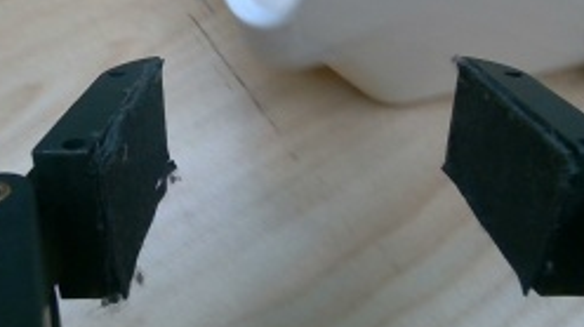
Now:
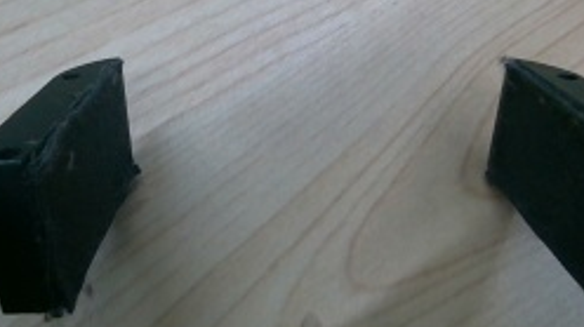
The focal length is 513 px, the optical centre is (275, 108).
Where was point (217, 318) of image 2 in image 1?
out of view
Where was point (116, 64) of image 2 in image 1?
on the gripper
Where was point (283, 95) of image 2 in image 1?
out of view
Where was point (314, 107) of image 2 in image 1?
out of view
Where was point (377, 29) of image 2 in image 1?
out of view
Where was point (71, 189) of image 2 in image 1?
on the gripper
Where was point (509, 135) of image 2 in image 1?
on the gripper
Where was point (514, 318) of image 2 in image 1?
out of view
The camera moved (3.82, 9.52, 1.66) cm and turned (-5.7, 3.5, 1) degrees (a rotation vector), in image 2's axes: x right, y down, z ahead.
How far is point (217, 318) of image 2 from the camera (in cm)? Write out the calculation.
Same point in image 1: out of view, so can't triangulate
Depth by eye ≈ 9.5 cm
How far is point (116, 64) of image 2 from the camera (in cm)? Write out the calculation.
Same point in image 1: it moves with the camera, so can't triangulate
Depth by eye ≈ 9.3 cm
